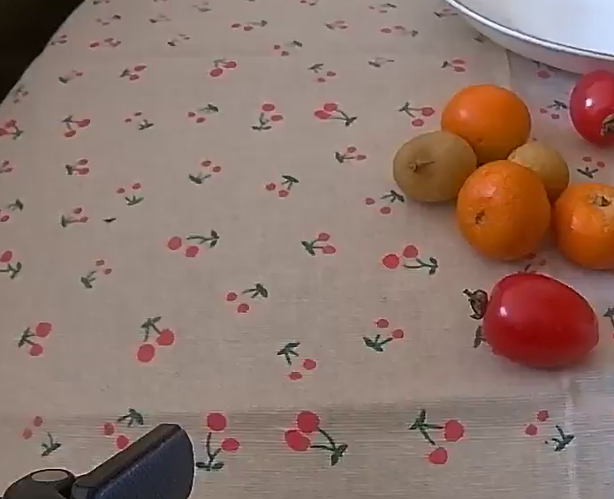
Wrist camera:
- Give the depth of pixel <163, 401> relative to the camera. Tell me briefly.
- Along the camera's viewing axis, pixel <163, 401> is 20.7cm out.
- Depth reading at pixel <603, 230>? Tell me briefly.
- Pixel <603, 230> appears at a camera distance of 20.9cm.
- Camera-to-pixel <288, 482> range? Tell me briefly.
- Pixel <288, 482> has a depth from the camera of 18.6cm.
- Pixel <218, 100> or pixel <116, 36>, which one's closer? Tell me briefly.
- In the comparison between pixel <116, 36> and pixel <218, 100>, the closer to the camera is pixel <218, 100>.
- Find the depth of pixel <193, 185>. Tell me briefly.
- Looking through the camera, pixel <193, 185> is about 27.0cm away.
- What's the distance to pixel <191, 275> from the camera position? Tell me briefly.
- Measured from the camera, pixel <191, 275> is 23.9cm away.
